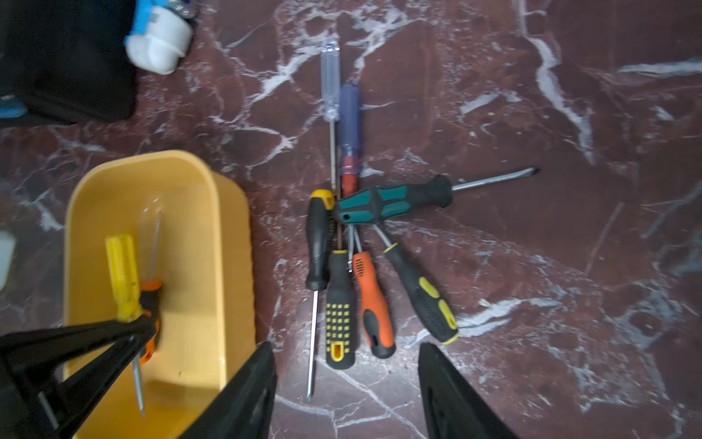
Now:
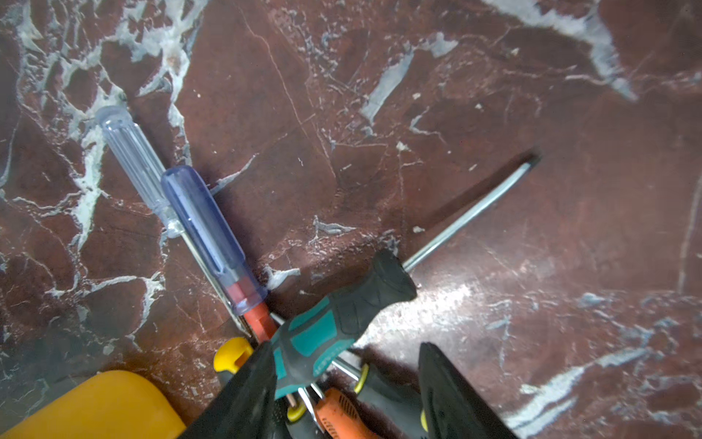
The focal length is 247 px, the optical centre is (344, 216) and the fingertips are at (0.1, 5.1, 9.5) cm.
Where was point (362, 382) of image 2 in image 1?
[391, 247]
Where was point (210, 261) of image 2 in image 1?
[341, 140]
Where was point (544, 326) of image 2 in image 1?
[508, 265]
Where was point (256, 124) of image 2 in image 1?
[401, 88]
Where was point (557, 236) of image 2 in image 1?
[534, 216]
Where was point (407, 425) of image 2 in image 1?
[409, 279]
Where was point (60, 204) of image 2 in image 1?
[259, 73]
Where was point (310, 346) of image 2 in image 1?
[388, 197]
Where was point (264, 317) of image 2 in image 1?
[355, 183]
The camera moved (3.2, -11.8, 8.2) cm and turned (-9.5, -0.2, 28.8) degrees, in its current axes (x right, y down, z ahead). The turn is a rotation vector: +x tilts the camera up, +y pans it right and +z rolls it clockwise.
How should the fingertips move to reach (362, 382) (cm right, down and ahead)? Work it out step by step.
Same point in image 1: (391, 247)
Lens distortion: small
With the camera's turn undone = (391, 247) rotated by (9.5, 0.2, -28.8) degrees = (391, 181)
Parallax in y = 181 - 382 = -201 px
Pixels from centre = 181 - 216 = -35 px
Depth = (focal length * move down - pixels from centre * move ahead) / parallax = (247 * (-11.8) - (-35) * 8.2) / (-201) = (-2914.6 - (-287)) / (-201) = -2627.6 / (-201) = 13.1 cm
Right of the camera ≈ 0.9 cm
Down from the camera ≈ 8.3 cm
Offset = (right, down, depth) - fingertips = (0.9, 8.3, 13.1) - (0.1, 5.1, 9.5) = (0.8, 3.2, 3.6) cm
Between the fingers? no
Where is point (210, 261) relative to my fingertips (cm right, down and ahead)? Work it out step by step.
Same point in image 1: (341, 140)
Lens distortion: small, but non-square pixels can throw off triangulation
Depth ≈ 13.4 cm
Right of the camera = (x - centre x) * depth / focal length = (210 - 344) * 13.4 / 247 = -7.3 cm
Down from the camera = (y - centre y) * depth / focal length = (261 - 216) * 13.4 / 247 = 2.4 cm
Offset = (right, down, depth) - fingertips = (-7.3, 2.4, 13.4) - (0.1, 5.1, 9.5) = (-7.4, -2.7, 3.9) cm
Between the fingers? no
